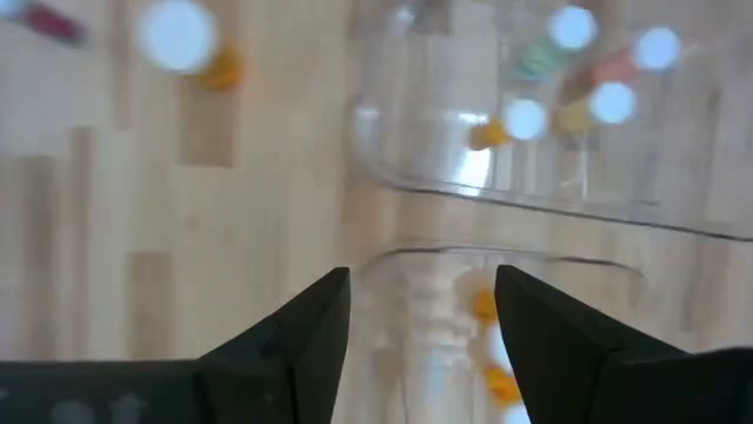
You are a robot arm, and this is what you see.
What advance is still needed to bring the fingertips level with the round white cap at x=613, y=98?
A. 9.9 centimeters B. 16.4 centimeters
B.

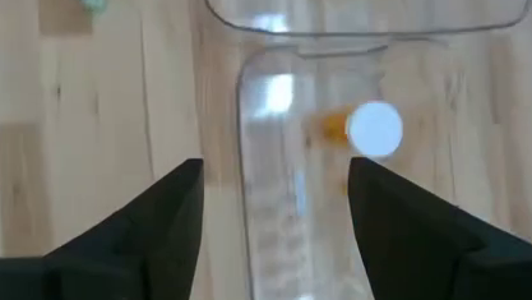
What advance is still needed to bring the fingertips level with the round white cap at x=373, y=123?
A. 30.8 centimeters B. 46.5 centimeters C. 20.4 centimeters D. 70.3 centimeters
C.

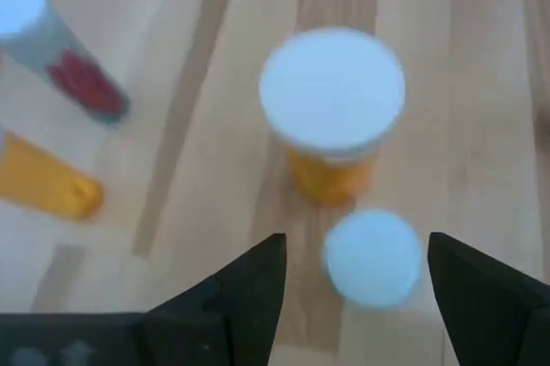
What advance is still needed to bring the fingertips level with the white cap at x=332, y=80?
1.2 centimeters

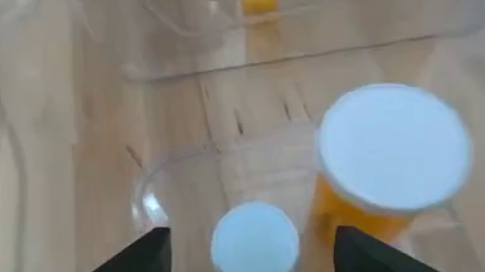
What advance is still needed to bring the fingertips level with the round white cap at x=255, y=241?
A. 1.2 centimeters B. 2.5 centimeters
B.

